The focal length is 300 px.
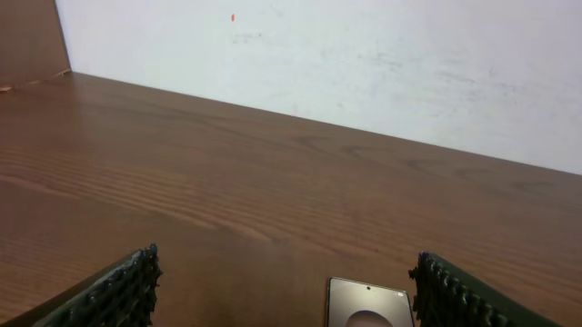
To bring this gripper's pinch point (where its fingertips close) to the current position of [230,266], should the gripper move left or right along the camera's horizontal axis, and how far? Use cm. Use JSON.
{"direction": "left", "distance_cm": 6.0}

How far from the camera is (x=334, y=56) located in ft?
1.803

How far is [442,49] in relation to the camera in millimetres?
526

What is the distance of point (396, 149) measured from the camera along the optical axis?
1.861ft

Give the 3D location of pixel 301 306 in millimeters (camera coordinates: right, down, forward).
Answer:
(7, 127, 262)

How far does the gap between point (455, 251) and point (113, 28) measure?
0.686 m

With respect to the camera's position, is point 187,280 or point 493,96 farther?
point 493,96

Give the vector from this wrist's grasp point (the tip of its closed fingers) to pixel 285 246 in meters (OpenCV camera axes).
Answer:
(-0.008, 0.055, 0.223)

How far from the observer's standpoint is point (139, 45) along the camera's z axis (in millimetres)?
573

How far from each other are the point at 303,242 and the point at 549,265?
1.025 ft

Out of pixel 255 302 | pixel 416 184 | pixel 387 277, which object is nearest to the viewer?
pixel 255 302

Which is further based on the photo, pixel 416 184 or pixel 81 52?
pixel 81 52

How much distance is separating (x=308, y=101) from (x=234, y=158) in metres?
0.227

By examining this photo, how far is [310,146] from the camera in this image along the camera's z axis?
0.518m

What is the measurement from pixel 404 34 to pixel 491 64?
0.561 feet

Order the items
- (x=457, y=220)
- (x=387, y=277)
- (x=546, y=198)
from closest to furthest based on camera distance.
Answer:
(x=387, y=277), (x=457, y=220), (x=546, y=198)

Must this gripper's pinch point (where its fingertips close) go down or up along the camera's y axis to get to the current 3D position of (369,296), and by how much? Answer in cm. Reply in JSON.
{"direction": "down", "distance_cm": 8.9}

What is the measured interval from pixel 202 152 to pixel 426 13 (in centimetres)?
44.0

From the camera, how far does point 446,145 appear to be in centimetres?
61.8

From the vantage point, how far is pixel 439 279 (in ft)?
0.268

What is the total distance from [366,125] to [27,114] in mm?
580

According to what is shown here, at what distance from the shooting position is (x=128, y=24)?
55.5 cm

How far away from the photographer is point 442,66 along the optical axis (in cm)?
54.1

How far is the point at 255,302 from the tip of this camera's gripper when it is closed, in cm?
18.8

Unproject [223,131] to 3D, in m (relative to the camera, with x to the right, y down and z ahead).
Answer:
(-0.121, -0.056, 0.509)

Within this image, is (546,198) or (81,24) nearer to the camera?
(546,198)

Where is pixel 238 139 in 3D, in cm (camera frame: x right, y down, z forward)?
(-9.2, -4.1, 49.7)
